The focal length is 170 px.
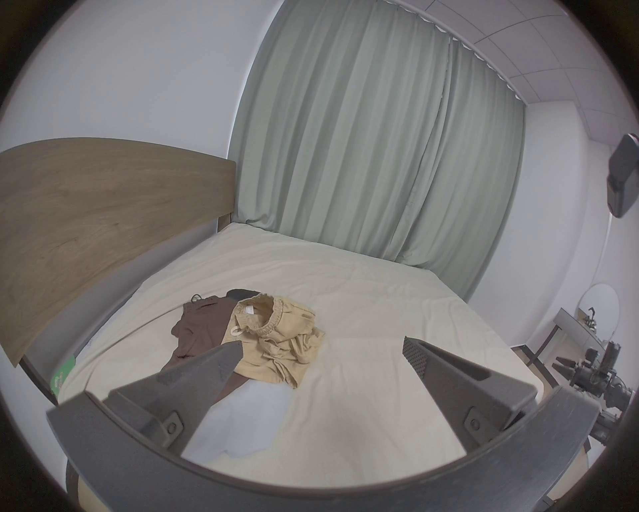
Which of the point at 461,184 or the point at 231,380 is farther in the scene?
the point at 461,184

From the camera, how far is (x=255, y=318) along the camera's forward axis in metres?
0.443

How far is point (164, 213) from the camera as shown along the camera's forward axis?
0.542 metres

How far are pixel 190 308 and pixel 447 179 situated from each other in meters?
1.915

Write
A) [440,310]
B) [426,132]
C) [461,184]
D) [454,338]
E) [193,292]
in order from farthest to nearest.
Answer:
[461,184], [426,132], [440,310], [454,338], [193,292]

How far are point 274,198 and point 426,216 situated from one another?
1.324m

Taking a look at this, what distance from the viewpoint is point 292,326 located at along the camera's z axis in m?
0.411

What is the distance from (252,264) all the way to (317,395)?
2.111ft

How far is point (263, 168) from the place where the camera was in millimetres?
1159

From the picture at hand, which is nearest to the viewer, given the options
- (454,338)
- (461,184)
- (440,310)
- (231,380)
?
(231,380)

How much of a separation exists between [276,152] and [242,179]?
0.319 meters

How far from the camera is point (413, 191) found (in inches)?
50.56

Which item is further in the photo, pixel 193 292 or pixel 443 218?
pixel 443 218

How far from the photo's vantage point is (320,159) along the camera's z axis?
3.876ft

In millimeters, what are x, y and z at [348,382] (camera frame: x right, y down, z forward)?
(81, 348, 410)

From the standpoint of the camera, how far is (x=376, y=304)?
0.811 m

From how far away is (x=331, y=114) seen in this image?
3.436 feet

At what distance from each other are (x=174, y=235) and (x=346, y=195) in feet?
3.822

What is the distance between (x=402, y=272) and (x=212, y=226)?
150.1 centimetres

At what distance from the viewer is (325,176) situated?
1.227 m

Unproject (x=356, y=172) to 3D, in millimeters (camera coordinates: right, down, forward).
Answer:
(283, -644, 1235)

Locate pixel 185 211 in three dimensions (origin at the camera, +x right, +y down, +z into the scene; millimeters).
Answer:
(-645, -215, 688)

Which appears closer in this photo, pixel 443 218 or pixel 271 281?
pixel 271 281
